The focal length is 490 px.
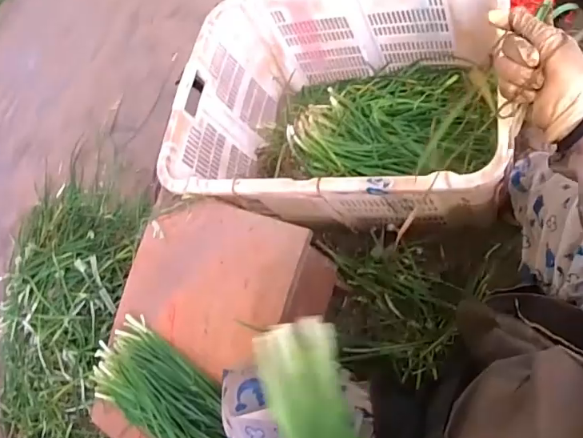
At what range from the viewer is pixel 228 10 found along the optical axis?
1.11 m

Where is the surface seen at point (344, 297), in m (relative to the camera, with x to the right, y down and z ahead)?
(0.115, 0.176, 1.095)

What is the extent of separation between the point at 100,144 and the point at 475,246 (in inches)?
53.45

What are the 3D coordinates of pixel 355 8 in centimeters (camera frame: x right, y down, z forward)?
(12.4, -46.4, 102.0)

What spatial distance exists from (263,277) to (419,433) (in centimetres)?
38.5

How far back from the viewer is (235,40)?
3.920 ft

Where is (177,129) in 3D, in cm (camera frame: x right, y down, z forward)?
(-25.0, -17.9, 102.0)

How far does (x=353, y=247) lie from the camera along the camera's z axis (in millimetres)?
1098

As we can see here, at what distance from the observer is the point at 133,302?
96.3 centimetres

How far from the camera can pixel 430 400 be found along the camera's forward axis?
575 mm

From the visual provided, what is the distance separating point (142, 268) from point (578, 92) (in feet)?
2.86

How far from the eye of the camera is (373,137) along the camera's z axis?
41.04 inches

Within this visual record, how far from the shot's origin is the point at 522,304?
57.8 cm

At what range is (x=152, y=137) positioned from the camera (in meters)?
1.56

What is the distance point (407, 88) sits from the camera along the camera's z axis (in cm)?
111.8
